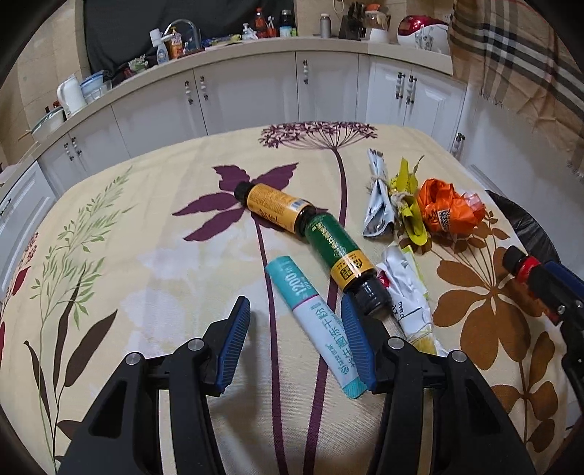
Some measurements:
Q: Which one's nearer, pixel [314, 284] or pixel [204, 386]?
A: pixel [204, 386]
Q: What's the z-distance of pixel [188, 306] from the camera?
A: roughly 5.1 in
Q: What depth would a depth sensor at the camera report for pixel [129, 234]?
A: roughly 6.9 in
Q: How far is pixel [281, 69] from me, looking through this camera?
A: roughly 29.1 in
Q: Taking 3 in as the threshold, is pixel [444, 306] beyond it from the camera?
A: yes
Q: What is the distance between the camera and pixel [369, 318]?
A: roughly 3.7 in
